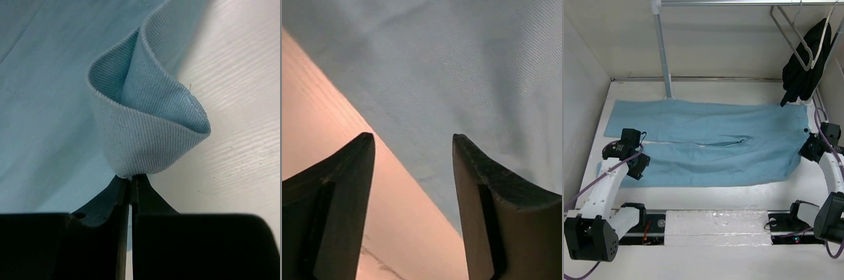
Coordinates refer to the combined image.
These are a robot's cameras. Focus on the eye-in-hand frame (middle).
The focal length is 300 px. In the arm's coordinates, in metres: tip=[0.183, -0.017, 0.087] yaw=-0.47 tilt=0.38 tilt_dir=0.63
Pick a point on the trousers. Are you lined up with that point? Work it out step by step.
Trousers: pixel (507, 32)
Spot straight below the gripper: (396, 71)
Gap right in the image ≈ 0.078 m
Gap up in the image ≈ 0.026 m
Image right, in the arm's axes = (cos(yaw), sin(yaw)) = (cos(-0.47), sin(-0.47)) = (0.892, -0.453)
Image up, in the arm's axes = (-sin(yaw), cos(yaw)) = (0.453, 0.892)
Move = gap right · image right + gap up · image up = 0.078 · (0.892, -0.453) + 0.026 · (0.453, 0.892) = (0.081, -0.012) m
New position = tip + move = (0.183, -0.017) + (0.081, -0.012) = (0.264, -0.029) m
Length of the move = √(0.081² + (-0.012)²) = 0.082 m
Lined up (within 0.02 m)? 0.082 ≥ 0.02, so no
